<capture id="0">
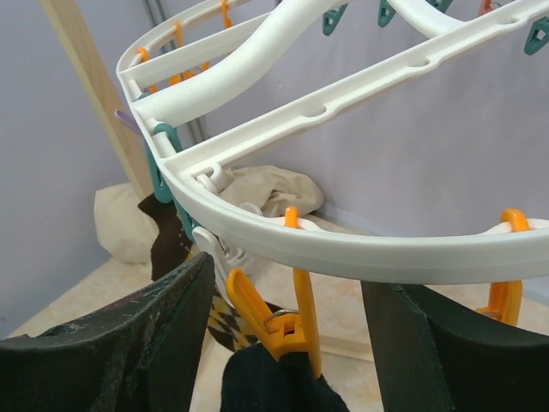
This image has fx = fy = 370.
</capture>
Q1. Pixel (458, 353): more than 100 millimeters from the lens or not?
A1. no

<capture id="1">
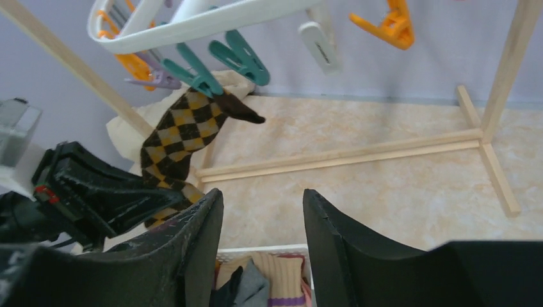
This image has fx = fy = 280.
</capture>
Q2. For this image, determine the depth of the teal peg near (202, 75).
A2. 267 millimeters

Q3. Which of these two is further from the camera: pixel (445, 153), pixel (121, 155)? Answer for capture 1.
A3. pixel (121, 155)

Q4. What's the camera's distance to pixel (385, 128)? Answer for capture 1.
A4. 585 millimeters

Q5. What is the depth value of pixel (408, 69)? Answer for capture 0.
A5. 180 millimeters

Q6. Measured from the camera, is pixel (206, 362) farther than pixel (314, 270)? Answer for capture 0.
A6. yes

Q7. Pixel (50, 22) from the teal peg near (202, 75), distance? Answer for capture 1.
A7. 670 millimeters

